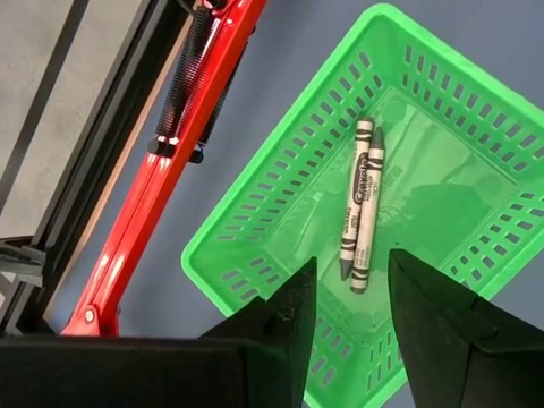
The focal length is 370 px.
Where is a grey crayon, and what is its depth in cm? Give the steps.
Location: (375, 154)
Edge pixels: (358, 293), (379, 126)
Span in pixels = sqrt((379 - 358)^2 + (293 - 126)^2) = 168 px
Real span ≈ 9.3 cm
Depth = focal length * real span / span in pixels = 370 * 9.3 / 168 = 20.5 cm
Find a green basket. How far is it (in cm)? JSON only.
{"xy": [494, 175], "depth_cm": 18.9}
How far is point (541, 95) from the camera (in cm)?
18.4
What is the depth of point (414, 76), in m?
0.175
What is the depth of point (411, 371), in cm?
8.5
